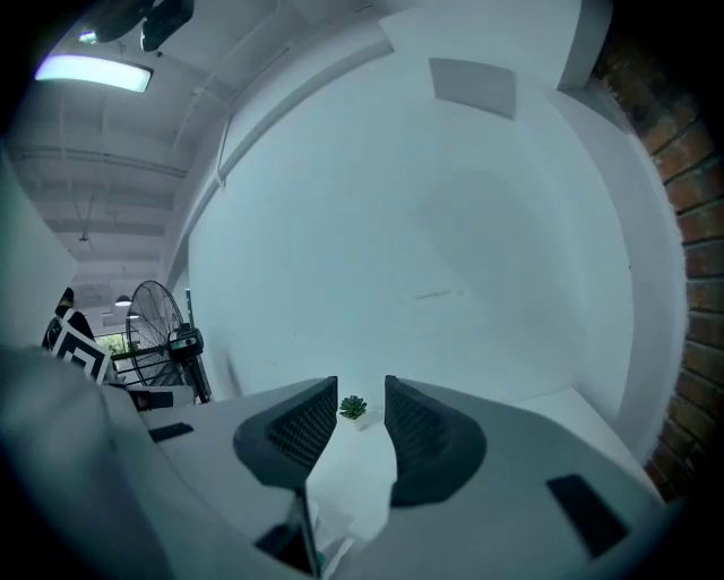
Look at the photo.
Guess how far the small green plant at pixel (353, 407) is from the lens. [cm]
37.1 cm
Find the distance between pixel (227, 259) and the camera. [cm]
79.6 cm
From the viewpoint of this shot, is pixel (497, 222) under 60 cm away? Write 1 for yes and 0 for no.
1
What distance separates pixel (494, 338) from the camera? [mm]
315 mm
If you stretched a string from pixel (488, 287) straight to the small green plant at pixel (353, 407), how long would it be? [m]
0.414 m
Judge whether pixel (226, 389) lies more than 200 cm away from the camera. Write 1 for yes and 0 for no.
0
